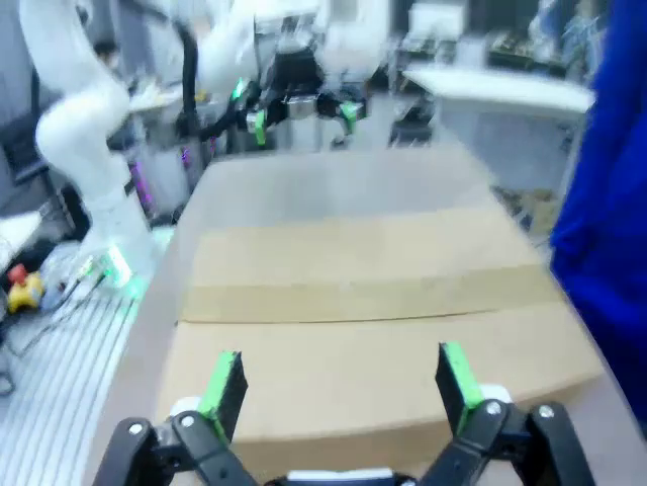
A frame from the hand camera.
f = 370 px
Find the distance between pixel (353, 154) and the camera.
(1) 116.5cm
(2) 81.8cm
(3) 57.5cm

2

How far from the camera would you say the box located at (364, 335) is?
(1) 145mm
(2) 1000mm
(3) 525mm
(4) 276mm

4

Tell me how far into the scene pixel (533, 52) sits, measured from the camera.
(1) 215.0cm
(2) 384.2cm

2

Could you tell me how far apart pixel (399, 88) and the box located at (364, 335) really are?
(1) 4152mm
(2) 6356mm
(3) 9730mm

1

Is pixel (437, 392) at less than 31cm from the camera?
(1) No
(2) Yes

2

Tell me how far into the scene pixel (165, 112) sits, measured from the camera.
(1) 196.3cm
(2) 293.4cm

1

